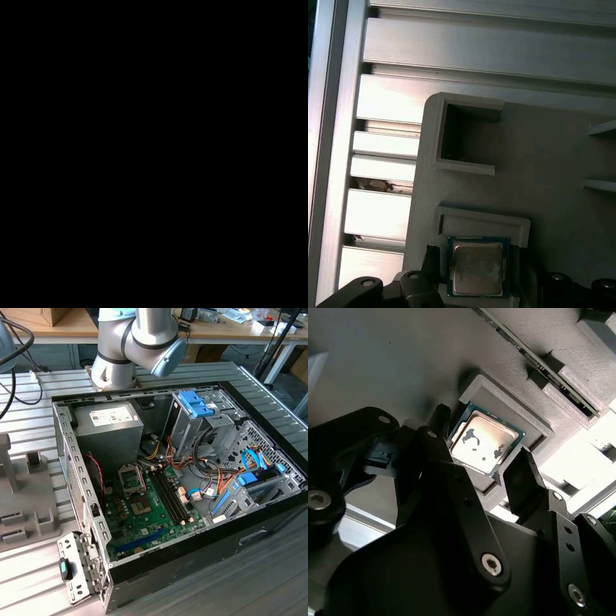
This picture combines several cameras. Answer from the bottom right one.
the cpu seen at column 484, row 440 distance from lens: 146 mm
nearer the camera, the spot at pixel column 350, row 456 or the spot at pixel column 410, row 340: The spot at pixel column 350, row 456
front-most of the spot at pixel column 412, row 377, the spot at pixel column 487, row 479: The spot at pixel column 412, row 377
the spot at pixel column 487, row 430 depth (from camera): 143 mm
the cpu seen at column 484, row 440 to the spot at pixel column 482, row 560 straight line: 91 mm
